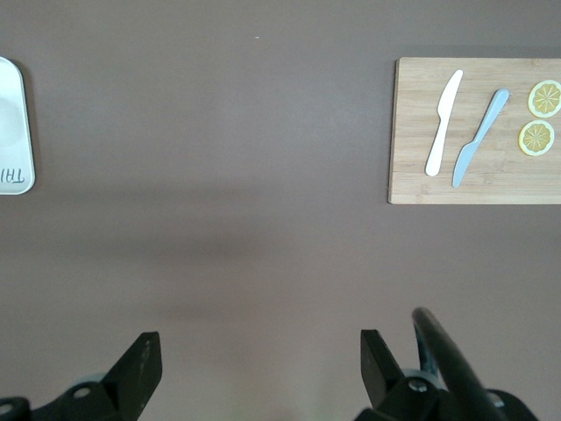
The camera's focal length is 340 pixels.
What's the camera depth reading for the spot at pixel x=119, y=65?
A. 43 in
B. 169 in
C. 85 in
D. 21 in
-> D. 21 in
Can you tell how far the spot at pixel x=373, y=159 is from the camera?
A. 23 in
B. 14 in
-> A. 23 in
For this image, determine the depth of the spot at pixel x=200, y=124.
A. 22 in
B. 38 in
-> A. 22 in
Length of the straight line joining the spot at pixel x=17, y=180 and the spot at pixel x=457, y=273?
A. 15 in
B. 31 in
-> B. 31 in
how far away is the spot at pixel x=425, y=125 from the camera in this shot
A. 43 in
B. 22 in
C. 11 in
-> B. 22 in
